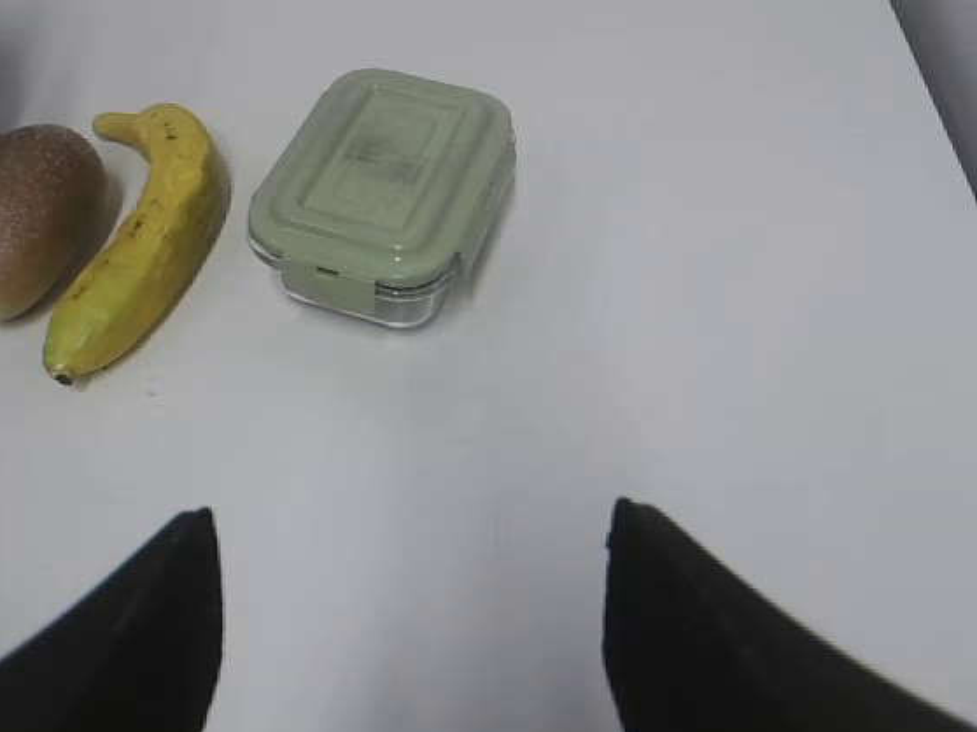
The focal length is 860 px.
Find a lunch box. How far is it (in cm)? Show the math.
Location: (380, 193)
Edges: (287, 145), (486, 244)
Apparent span = √((486 − 287)² + (244 − 145)²) = 222 px
Real span ≈ 11.1 cm
Depth = focal length × real span / apparent span = 860 × 11.1 / 222 = 43.0 cm
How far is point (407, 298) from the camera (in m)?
0.393
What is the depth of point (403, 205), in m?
0.401
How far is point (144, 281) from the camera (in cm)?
41.0
